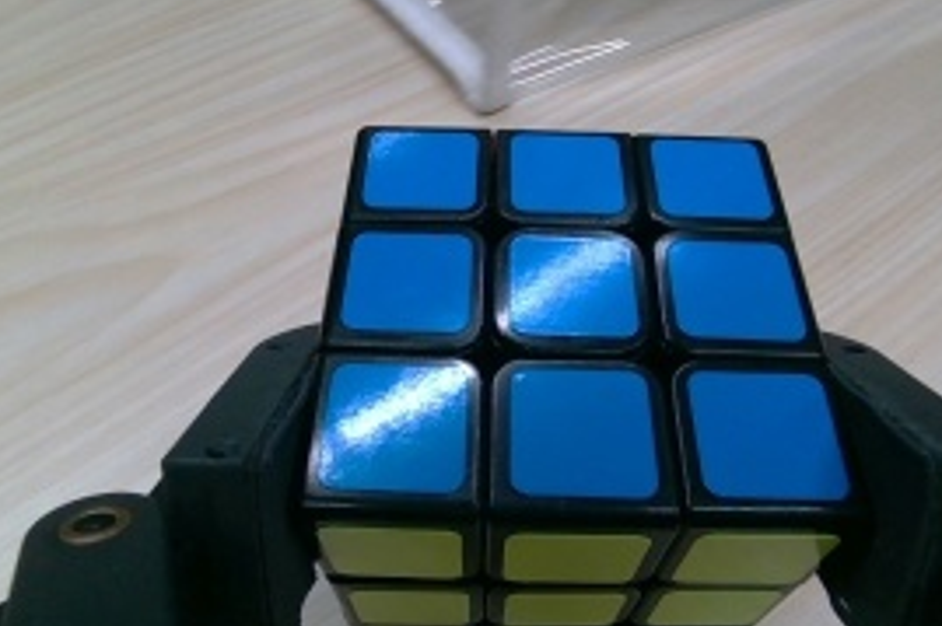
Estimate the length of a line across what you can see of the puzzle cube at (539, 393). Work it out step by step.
Real size ≈ 5.0 cm
Endpoints: (320, 387), (831, 402)
Size in the image = √((831 - 320)² + (402 - 387)²) = 511 px
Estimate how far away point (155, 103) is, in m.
0.207
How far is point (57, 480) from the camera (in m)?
0.143
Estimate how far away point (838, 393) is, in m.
0.075
